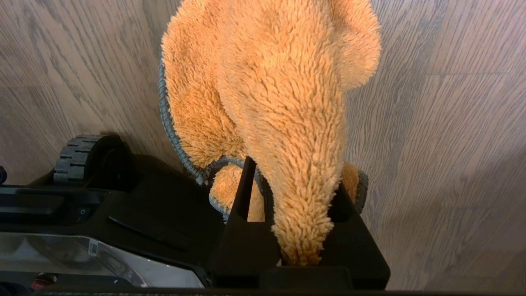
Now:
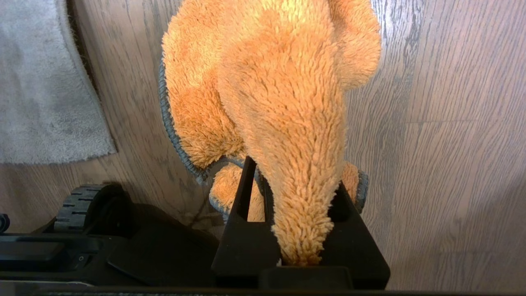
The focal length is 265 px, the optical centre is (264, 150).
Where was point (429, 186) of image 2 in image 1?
[441, 144]
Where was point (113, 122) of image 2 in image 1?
[103, 68]
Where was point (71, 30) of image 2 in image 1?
out of view
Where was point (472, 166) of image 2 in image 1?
[490, 123]
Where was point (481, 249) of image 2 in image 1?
[482, 205]
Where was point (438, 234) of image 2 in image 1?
[441, 190]
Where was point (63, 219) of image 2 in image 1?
[62, 171]
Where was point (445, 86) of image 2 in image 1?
[478, 32]
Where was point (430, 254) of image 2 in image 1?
[431, 209]
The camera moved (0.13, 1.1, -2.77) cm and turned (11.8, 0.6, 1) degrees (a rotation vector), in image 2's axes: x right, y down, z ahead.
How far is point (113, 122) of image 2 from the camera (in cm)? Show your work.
Match in image 1: (103, 68)
Lens distortion: small
Corrected for the turn = (103, 68) rotated by (-11.8, -0.6, -1) degrees = (105, 127)
Parallax in x = 105 − 113 = -8 px, too small to triangulate
Estimated depth ≈ 47.8 cm
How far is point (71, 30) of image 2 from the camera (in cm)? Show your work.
Match in image 1: out of view, so can't triangulate
Estimated depth ≈ 41.6 cm
